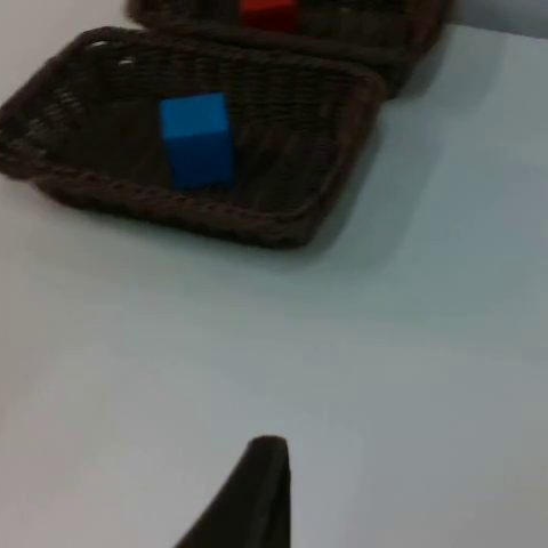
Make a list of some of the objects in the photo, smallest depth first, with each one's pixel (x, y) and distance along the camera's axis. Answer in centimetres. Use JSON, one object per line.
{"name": "blue cube", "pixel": [196, 138], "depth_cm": 52.8}
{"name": "brown wicker basket", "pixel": [388, 37], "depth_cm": 68.2}

